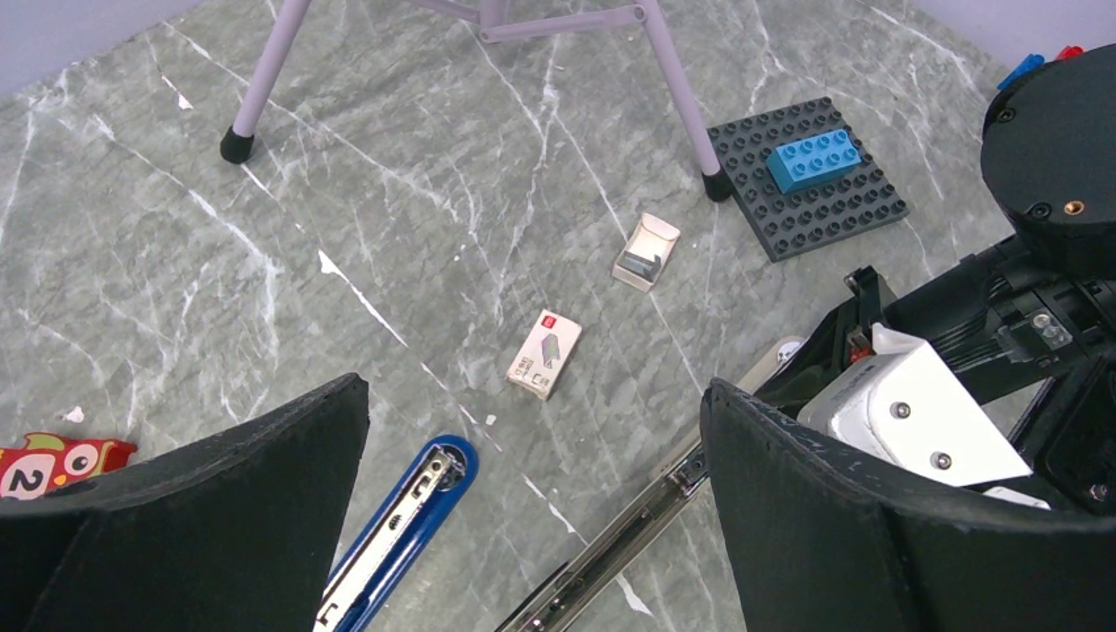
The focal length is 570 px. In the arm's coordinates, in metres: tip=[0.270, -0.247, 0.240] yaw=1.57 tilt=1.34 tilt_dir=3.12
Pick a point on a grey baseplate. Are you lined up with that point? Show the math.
Grey baseplate: at (800, 220)
Where the gripper would land if lowered vertically: (516, 507)
Gap right in the picture ≈ 0.211 m
Gap up in the picture ≈ 0.215 m
Picture right, in the arm's axes = (cos(yaw), sin(yaw)) = (cos(1.57), sin(1.57)) = (0.001, 1.000)
Picture up, in the arm's axes = (-sin(yaw), cos(yaw)) = (-1.000, 0.001)
Move = gap right · picture right + gap up · picture up = 0.211 · (0.001, 1.000) + 0.215 · (-1.000, 0.001) = (-0.215, 0.211) m
Target = tip + move = (0.270, -0.247) + (-0.215, 0.211) = (0.055, -0.036) m
Length of the move = √((-0.215)² + 0.211²) = 0.301 m
Lined up (within 0.02 m)? 0.301 ≥ 0.02, so no
